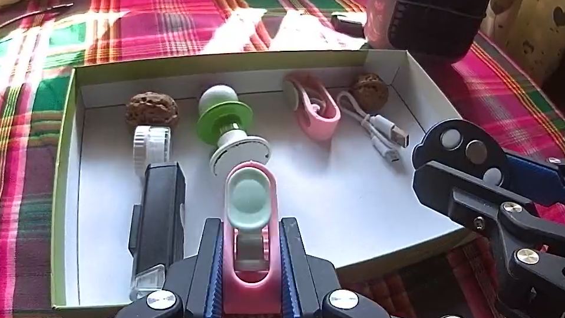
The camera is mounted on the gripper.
Considering only width, is the pink clip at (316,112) narrow enough to pass between fingers opened to 1.5 centimeters? Yes or no?
no
Using the walnut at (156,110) as the anchor, say whether the pink clip is right or left of it in the image.
right
